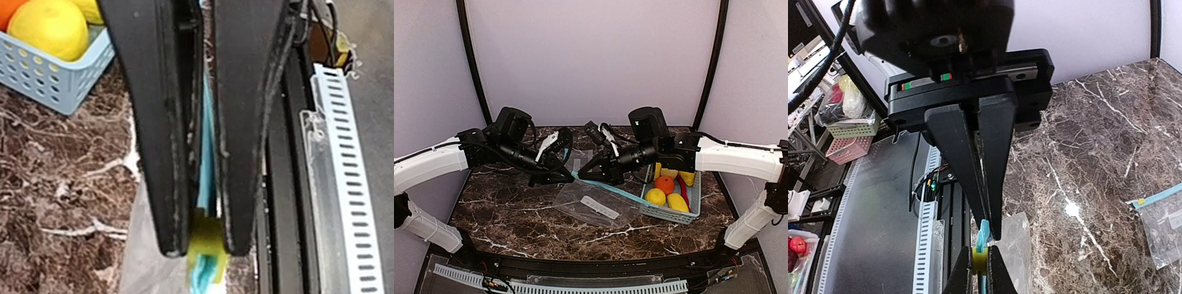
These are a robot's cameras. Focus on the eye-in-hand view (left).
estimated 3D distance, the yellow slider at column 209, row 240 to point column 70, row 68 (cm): 26.8
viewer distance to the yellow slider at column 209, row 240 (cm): 9.0
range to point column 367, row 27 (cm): 58.1
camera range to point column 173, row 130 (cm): 8.1
